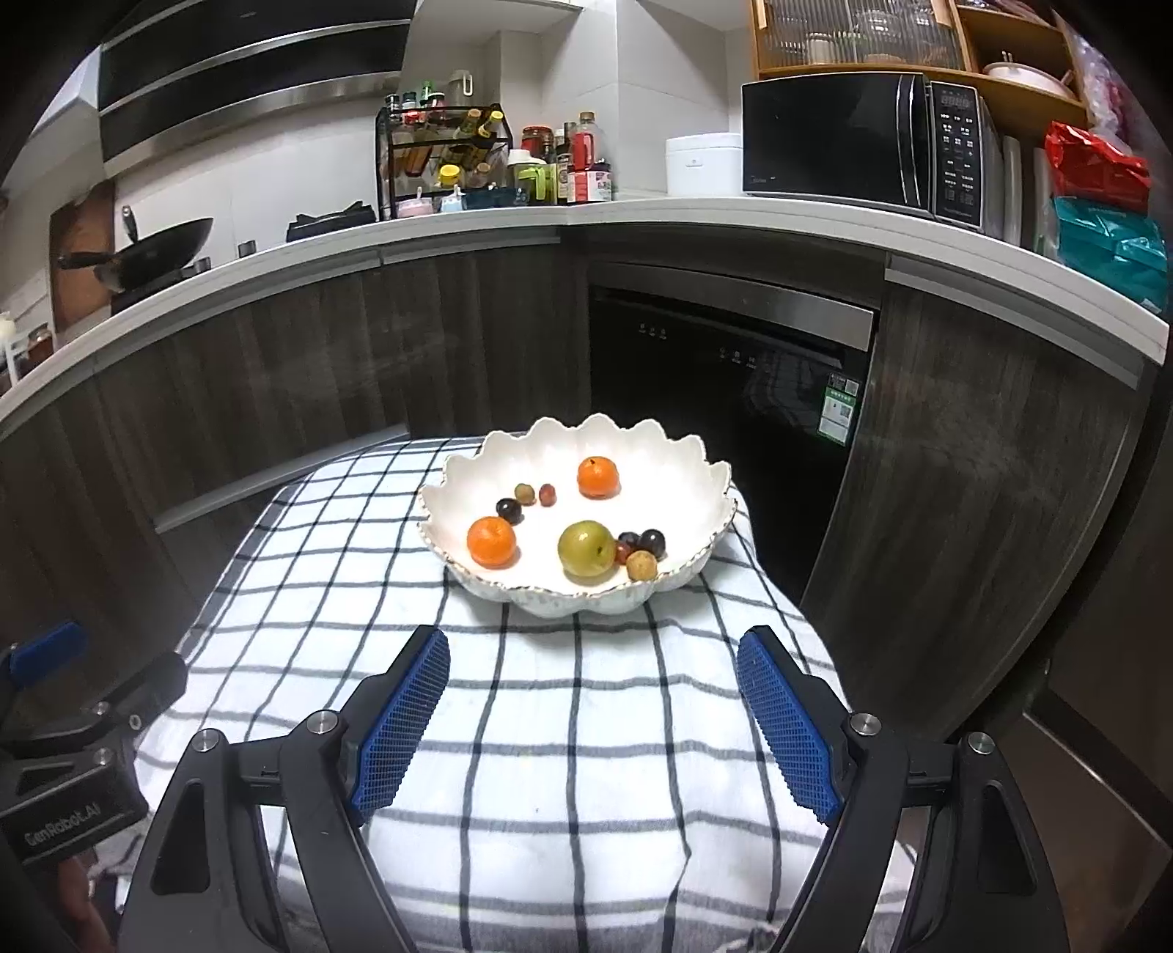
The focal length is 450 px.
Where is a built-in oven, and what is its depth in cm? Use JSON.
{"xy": [733, 382], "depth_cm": 63.3}
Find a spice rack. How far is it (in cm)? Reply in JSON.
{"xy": [439, 169], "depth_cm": 92.0}
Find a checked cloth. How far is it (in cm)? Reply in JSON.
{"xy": [556, 704], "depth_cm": 28.7}
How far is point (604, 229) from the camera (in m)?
0.737
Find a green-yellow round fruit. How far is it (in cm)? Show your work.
Position in the image: (586, 548)
Endpoints: (586, 520), (586, 578)
Apparent span = 578 - 520 = 58 px
Physical span ≈ 4.7 cm
Depth = focal length · physical span / apparent span = 450 · 4.7 / 58 = 36.5 cm
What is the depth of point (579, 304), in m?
0.884
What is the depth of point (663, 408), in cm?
79.7
